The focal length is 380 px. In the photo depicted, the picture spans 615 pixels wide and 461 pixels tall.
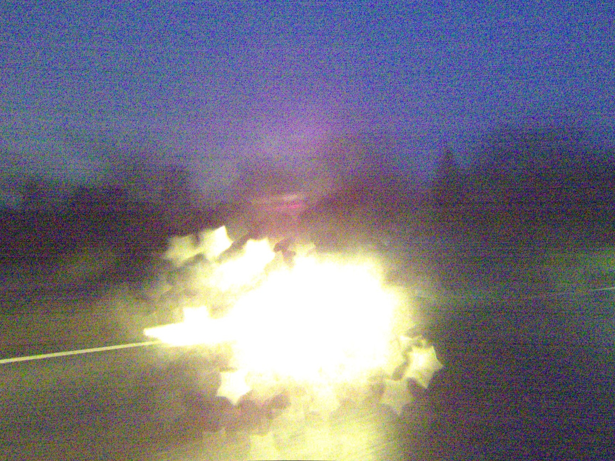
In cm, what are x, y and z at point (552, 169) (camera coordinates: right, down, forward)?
(1737, -418, 2761)

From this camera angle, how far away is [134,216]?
453 inches

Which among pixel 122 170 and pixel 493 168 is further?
pixel 493 168

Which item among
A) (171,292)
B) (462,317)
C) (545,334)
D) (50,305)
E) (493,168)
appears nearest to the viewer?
(462,317)

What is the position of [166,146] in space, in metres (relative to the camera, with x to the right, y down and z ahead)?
(-4.26, -2.42, 11.25)

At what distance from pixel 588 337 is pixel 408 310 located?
11.8ft

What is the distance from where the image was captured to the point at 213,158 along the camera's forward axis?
15.5 metres

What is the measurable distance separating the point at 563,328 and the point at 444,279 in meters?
3.12

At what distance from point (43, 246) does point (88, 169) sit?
3.36 m

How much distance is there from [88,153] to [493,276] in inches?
472

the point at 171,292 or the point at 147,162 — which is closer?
the point at 171,292

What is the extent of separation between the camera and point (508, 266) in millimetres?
5469

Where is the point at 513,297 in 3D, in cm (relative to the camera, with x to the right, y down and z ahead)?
(280, 88, 525)

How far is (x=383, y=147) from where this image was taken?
599 inches

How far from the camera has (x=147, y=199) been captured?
38.1 feet

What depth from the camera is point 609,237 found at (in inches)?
965

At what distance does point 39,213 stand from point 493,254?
9964mm

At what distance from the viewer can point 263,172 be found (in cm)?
1457

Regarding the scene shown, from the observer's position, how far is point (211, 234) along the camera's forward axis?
12098mm

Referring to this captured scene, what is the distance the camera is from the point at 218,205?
481 inches

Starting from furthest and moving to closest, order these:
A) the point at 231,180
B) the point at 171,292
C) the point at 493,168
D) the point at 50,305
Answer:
the point at 493,168 → the point at 231,180 → the point at 171,292 → the point at 50,305

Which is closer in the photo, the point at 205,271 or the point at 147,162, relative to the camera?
the point at 205,271

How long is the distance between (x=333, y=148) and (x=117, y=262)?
10.2m
